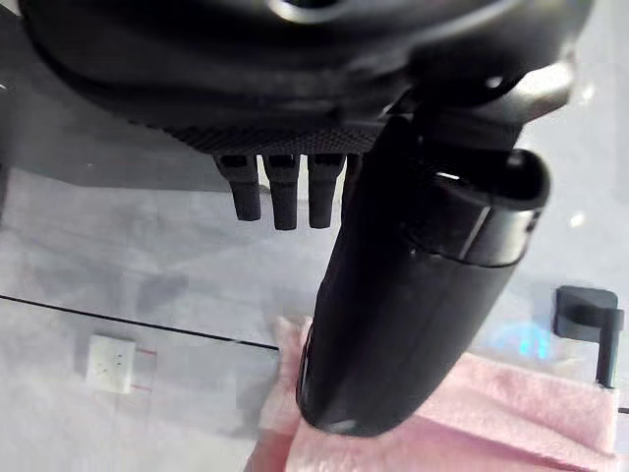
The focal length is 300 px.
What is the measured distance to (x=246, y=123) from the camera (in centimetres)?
5.9

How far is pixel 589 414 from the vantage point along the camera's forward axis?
0.948 feet

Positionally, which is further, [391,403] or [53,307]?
[53,307]

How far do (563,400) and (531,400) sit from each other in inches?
1.12

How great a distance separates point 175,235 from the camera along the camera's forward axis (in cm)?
51.7

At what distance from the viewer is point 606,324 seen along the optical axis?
0.321 meters

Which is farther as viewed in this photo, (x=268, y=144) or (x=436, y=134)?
(x=268, y=144)

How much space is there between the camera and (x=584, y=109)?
0.372m

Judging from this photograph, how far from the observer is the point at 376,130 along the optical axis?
0.219ft

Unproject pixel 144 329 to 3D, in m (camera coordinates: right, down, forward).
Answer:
(-0.317, 0.138, 0.519)

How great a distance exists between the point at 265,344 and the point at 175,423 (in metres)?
0.207

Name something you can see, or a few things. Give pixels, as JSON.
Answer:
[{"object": "small white square wall plate", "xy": [109, 365]}]

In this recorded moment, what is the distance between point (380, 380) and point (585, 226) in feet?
1.381

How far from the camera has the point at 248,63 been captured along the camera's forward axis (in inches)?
1.77

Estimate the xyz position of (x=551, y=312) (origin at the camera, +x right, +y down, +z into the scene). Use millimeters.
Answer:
(264, 75, 361)

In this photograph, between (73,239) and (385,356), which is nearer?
(385,356)

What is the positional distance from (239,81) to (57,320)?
0.749 meters

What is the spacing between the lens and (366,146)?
0.083 metres
